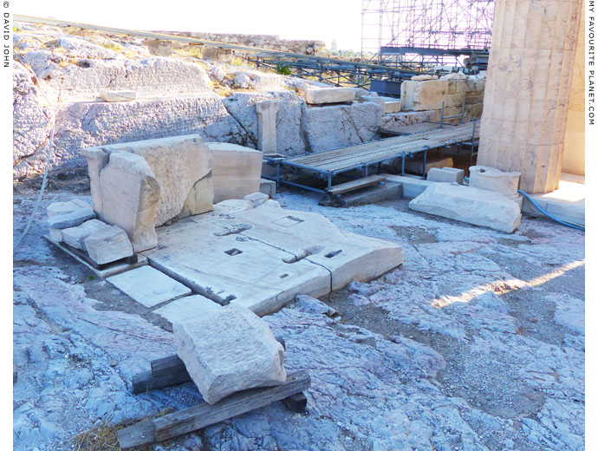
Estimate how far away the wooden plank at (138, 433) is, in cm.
235.0
